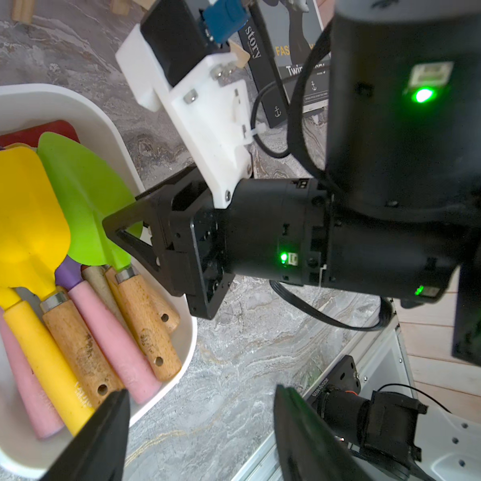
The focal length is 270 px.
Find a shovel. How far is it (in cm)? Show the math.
Position in the image: (92, 193)
Edge pixels: (68, 139), (157, 377)
Span in the image = sqrt((157 - 68)^2 + (377 - 139)^2) = 254 px
Actual span ≈ 18.4 cm
Distance = focal length * actual span / span in the image = 270 * 18.4 / 254 = 19.6 cm
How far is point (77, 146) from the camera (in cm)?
19.4
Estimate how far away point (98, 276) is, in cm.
22.4
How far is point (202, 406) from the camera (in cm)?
31.6
